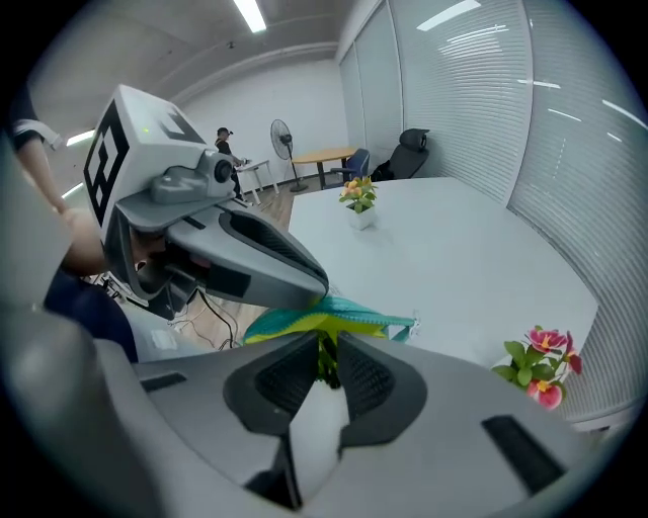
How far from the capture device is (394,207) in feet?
1.778

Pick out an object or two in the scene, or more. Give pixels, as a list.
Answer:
- white pen [311,436]

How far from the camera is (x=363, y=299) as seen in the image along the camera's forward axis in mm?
300

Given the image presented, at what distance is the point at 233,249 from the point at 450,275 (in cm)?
40.0

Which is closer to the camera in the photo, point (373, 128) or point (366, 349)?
point (366, 349)

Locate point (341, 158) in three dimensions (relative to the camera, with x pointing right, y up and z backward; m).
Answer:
(0.163, 1.134, -1.591)

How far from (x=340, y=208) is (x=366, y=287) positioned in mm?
377

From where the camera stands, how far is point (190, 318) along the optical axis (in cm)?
122.4

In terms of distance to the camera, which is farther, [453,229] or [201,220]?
[453,229]

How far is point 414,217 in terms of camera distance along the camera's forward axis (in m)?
0.479

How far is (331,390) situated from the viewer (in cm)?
19.3

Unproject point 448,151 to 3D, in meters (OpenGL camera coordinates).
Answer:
(0.772, 0.677, -0.717)

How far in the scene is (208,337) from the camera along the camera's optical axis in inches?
41.85

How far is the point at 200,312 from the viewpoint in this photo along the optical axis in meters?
1.263

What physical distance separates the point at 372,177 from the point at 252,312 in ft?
4.879

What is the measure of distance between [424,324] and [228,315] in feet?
4.867

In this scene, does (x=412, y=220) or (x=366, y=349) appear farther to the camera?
(x=412, y=220)

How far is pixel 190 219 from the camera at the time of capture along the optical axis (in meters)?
0.069
